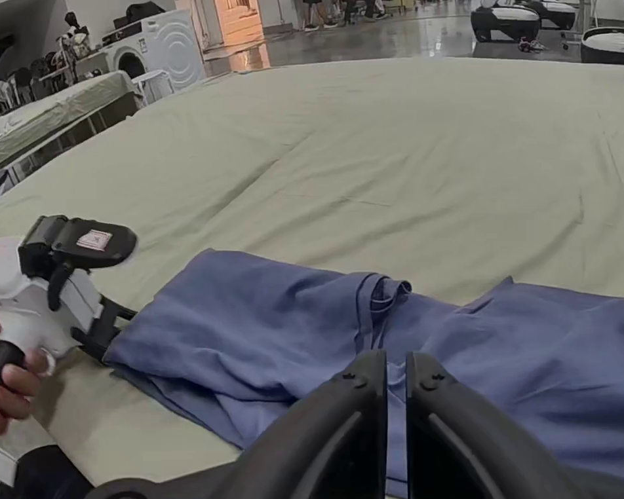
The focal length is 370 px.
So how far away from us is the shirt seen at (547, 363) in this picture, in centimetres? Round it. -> Approximately 19 centimetres
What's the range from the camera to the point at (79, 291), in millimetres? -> Approximately 292 millimetres
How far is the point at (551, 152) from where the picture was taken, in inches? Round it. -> Approximately 16 inches
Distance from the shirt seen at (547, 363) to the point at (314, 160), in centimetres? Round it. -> Approximately 41 centimetres
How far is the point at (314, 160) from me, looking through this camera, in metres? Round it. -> Approximately 0.52 metres
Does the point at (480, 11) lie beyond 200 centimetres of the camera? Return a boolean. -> True
